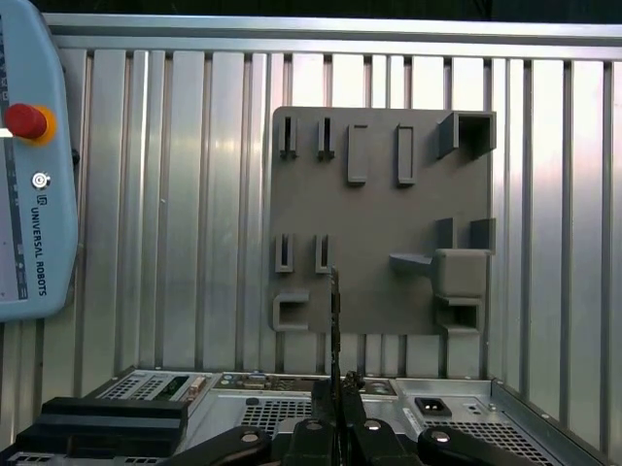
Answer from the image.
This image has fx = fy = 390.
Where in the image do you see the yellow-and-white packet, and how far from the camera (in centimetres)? I don't see a yellow-and-white packet.
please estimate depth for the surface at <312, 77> around 37.6 cm
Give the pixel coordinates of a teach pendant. <28, 164>
